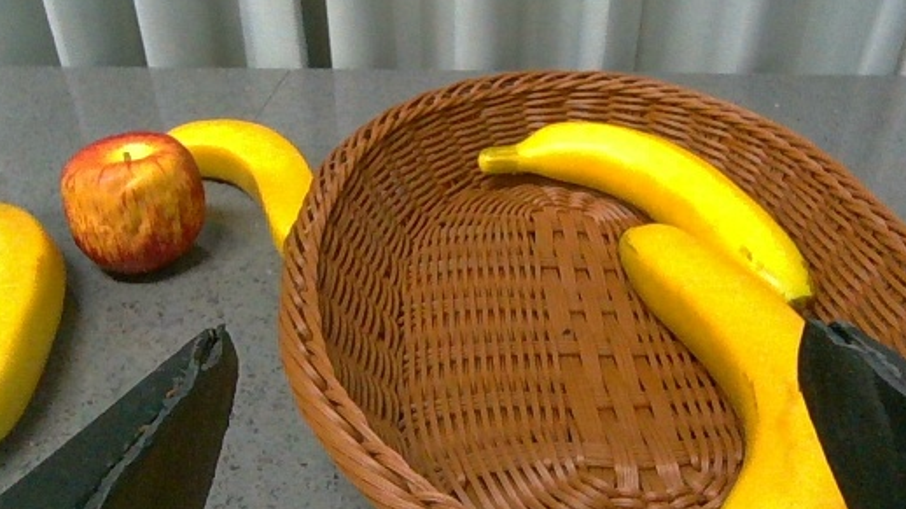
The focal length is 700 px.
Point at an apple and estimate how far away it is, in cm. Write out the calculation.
Position in the image: (133, 193)
Edges: (112, 134), (157, 269)
Size in the image = √((157 - 112)² + (269 - 134)²) = 142 px
Real size ≈ 7.6 cm
Depth = focal length · real size / size in the image = 700 · 7.6 / 142 = 37.5 cm
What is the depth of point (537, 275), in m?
0.354
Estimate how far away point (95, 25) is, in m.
0.643
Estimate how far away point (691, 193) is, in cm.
35.5
